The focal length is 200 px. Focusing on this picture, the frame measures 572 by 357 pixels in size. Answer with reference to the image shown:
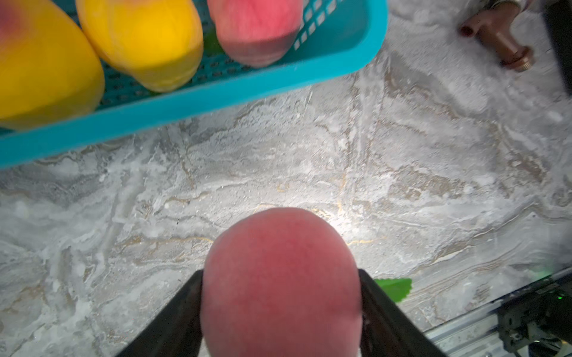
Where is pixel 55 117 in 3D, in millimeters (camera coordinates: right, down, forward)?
(-138, -29, 121)

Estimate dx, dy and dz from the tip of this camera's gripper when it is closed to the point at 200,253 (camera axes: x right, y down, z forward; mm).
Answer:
(-89, 37, 125)

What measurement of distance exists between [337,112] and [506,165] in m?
0.274

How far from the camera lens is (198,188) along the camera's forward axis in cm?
21.4

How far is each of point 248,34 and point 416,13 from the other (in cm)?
22.5

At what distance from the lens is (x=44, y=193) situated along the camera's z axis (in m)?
0.189

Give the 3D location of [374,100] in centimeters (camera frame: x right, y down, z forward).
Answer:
(11.2, -7.8, 24.2)

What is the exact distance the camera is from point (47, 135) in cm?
9.7

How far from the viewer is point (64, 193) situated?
0.629ft

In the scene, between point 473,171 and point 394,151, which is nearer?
point 394,151

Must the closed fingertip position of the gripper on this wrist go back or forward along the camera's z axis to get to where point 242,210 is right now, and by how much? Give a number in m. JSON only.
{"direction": "forward", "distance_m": 0.130}

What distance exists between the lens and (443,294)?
0.951 ft

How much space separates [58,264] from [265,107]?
254 millimetres

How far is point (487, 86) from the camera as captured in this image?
272mm

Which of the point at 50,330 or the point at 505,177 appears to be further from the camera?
the point at 505,177

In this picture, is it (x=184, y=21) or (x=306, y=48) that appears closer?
(x=184, y=21)

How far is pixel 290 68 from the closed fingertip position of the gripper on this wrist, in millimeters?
109

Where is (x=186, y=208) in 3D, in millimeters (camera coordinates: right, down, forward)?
(-102, 40, 214)

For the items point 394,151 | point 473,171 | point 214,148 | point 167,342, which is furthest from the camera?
point 473,171

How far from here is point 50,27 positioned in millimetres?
106

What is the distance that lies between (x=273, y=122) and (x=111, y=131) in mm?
146

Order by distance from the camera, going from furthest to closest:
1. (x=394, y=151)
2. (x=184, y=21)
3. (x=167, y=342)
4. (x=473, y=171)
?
(x=473, y=171)
(x=394, y=151)
(x=184, y=21)
(x=167, y=342)

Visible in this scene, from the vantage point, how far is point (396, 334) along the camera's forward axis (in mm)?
67

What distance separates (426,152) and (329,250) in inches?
9.74

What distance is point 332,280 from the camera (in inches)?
3.32

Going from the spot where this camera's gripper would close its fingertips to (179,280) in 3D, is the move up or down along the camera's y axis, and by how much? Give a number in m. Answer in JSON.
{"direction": "down", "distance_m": 0.065}

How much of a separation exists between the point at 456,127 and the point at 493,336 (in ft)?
1.037
